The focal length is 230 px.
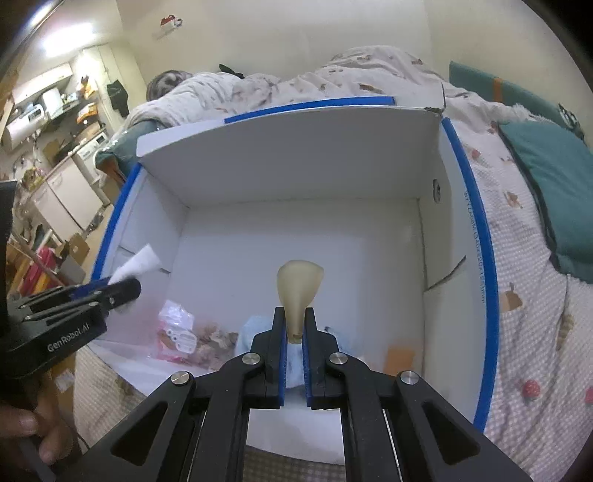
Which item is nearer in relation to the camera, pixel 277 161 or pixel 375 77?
pixel 277 161

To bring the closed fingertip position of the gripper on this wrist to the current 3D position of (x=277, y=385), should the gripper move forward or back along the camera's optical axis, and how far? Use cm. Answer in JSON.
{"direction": "back", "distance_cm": 6.1}

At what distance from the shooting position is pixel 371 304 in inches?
8.23

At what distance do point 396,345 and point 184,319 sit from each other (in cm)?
21.8

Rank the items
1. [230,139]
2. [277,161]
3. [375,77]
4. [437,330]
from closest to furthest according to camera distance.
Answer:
[437,330], [230,139], [277,161], [375,77]

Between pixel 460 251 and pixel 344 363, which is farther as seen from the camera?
pixel 460 251

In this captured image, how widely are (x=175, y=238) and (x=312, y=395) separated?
307 mm

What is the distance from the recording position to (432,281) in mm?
186

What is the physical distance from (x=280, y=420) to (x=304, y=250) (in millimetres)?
178

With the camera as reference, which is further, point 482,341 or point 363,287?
point 363,287

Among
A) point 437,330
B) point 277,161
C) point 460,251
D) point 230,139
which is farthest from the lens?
point 277,161

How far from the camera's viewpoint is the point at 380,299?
0.209m

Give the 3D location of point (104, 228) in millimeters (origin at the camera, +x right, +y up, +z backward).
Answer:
(-1917, 291, -1690)

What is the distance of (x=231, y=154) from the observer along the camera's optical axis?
0.707 feet

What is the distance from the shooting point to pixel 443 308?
153mm

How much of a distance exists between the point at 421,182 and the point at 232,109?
33.80 inches

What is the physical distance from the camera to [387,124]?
15.5 centimetres

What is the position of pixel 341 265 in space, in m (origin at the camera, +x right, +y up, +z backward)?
(0.048, -0.009, -0.232)

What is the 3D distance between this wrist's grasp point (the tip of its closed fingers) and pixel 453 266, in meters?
0.122

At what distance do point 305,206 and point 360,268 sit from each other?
3.96 inches

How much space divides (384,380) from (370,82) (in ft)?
3.657

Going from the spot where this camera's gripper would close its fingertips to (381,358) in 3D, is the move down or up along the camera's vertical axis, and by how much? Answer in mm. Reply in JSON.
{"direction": "down", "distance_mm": 58}

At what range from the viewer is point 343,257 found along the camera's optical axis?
234 millimetres

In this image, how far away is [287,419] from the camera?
173 millimetres

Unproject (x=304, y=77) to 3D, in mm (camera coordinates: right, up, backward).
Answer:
(47, 890, -874)

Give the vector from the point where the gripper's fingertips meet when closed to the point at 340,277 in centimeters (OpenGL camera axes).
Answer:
(4.6, 1.6, -9.8)

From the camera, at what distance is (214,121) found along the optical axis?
0.375m
